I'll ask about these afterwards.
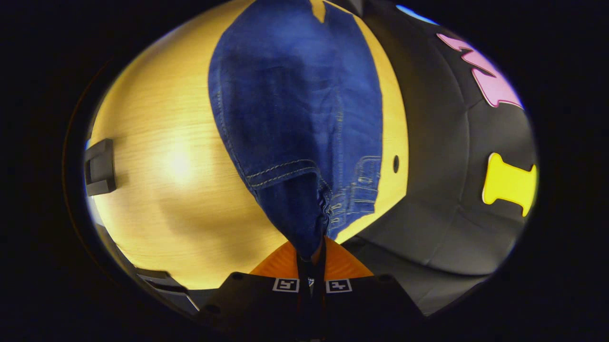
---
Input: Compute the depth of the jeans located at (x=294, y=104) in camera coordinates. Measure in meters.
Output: I'd say 0.136 m.
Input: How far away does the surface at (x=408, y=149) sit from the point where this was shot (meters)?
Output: Roughly 0.401 m from the viewpoint.
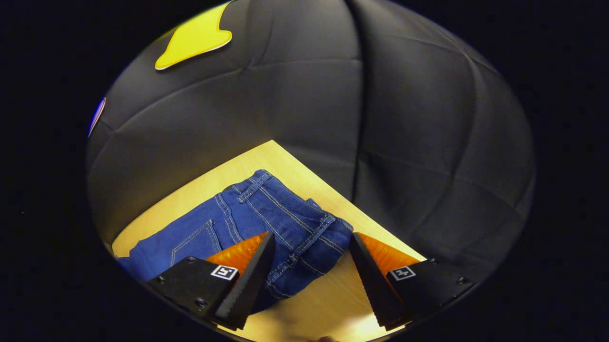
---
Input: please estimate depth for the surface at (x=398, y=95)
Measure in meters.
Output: I'd estimate 0.313 m.
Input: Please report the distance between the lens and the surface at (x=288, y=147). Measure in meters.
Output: Maybe 0.369 m.
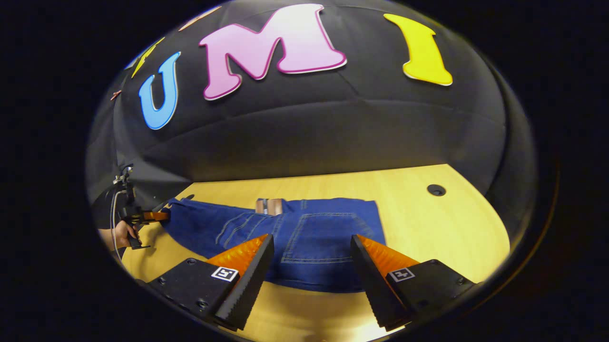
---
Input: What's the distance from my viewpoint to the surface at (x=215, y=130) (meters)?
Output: It's roughly 0.400 m from the lens.
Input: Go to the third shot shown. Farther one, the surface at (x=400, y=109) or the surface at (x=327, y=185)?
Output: The surface at (x=327, y=185) is more distant.
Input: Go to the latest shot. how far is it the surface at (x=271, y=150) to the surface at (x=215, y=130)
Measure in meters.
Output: I get 0.197 m.
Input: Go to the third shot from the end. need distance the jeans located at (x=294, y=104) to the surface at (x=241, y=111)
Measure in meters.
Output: Just about 0.053 m.
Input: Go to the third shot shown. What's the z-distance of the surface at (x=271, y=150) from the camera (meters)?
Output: Depth: 0.444 m.
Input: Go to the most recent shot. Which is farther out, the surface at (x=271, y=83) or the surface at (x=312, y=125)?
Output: I'd go with the surface at (x=312, y=125).
